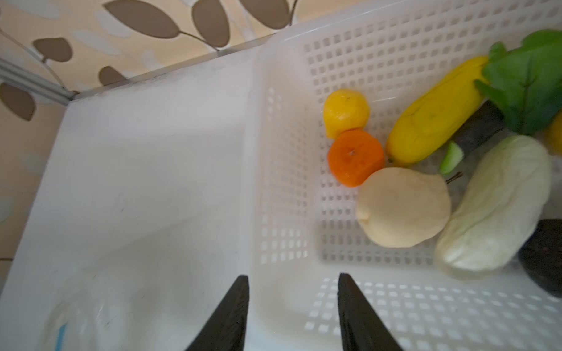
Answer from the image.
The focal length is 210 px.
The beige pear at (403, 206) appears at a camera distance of 17.0 cm.
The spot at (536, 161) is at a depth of 15.0 cm.
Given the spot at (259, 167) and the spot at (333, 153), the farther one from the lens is the spot at (333, 153).
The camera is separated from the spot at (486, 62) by 17.7 cm.
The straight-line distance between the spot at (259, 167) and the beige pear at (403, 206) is 12.7 cm.
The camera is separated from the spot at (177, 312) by 30.5 cm.
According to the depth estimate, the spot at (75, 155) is 50.9 cm from the camera.
